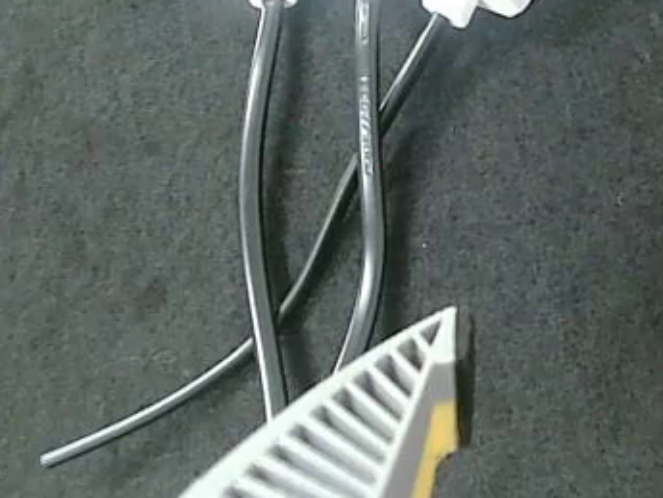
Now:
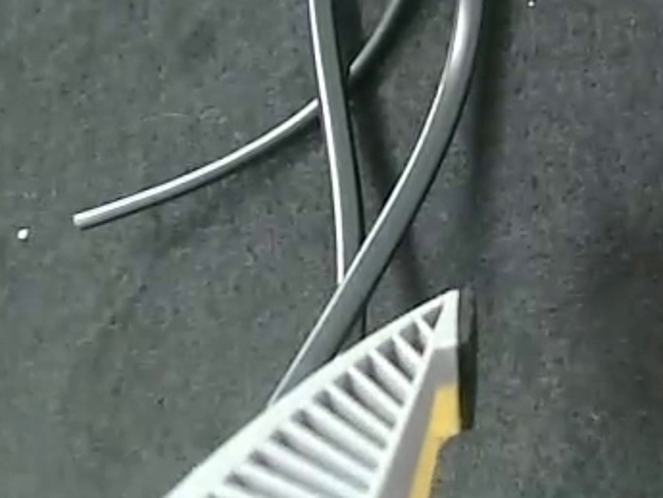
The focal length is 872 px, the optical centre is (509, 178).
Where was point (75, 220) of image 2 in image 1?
[42, 459]
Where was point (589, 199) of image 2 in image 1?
[480, 403]
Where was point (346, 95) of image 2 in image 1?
[276, 329]
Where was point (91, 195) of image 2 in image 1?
[56, 435]
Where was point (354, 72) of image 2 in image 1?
[283, 311]
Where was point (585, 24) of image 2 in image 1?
[468, 258]
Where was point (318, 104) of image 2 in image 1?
[252, 338]
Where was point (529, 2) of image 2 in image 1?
[422, 245]
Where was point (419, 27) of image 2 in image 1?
[336, 270]
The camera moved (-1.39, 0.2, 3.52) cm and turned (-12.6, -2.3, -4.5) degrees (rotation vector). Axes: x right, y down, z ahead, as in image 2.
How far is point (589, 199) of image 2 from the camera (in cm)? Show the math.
Match in image 1: (480, 403)
Lens distortion: small
With the camera's turn undone = (480, 403) rotated by (12.6, 2.3, 4.5) degrees = (506, 205)
Shift in x = 506 - 589 = -83 px
Pixels from centre = 506 - 509 = -3 px
Depth = (focal length * move right - pixels from centre * move ahead) / shift = (872 * (-1.39) - (-3) * 3.52) / (-83) = (-1212.08 - (-10.56)) / (-83) = -1201.52 / (-83) = 14.5 cm
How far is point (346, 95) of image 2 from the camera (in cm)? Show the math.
Match in image 1: (276, 329)
Lens distortion: small
With the camera's turn undone = (276, 329) rotated by (12.6, 2.3, 4.5) degrees = (312, 118)
Shift in x = 312 - 346 = -34 px
Pixels from centre = 312 - 509 = -197 px
Depth = (focal length * move right - pixels from centre * move ahead) / shift = (872 * (-1.39) - (-197) * 3.52) / (-34) = (-1212.08 - (-693.44)) / (-34) = -518.64 / (-34) = 15.3 cm
